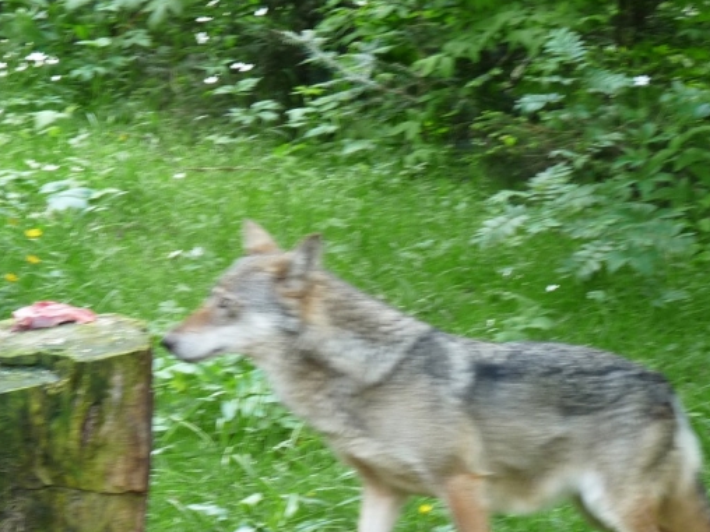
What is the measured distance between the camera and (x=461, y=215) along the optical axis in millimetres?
19017

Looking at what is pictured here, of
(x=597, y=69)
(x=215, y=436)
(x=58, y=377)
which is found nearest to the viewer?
(x=58, y=377)

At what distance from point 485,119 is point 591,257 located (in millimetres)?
5248

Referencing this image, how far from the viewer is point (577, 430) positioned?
35.7 feet

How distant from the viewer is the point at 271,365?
1096cm

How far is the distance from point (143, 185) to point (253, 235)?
7005mm

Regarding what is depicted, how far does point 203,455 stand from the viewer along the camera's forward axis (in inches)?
515

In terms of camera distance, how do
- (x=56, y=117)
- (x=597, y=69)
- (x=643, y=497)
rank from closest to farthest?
(x=643, y=497) < (x=597, y=69) < (x=56, y=117)

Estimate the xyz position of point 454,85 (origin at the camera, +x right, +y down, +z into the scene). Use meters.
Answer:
(0.81, -1.47, 21.54)

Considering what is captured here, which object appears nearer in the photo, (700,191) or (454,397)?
(454,397)

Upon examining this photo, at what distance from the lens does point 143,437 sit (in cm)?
930

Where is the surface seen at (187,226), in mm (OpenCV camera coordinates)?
(-1129, -264, 17912)

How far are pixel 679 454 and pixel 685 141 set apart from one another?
5808mm

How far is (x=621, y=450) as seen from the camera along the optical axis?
1075 centimetres

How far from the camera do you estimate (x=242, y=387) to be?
13694mm

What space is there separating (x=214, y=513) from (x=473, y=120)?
9.88 m

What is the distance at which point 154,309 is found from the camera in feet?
51.0

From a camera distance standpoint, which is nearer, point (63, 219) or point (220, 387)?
point (220, 387)

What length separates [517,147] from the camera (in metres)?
19.7

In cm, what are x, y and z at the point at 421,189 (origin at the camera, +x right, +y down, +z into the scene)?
(50, -58, 1999)

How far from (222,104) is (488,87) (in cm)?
270

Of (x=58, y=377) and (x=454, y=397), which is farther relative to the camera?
(x=454, y=397)

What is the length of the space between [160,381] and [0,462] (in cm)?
510
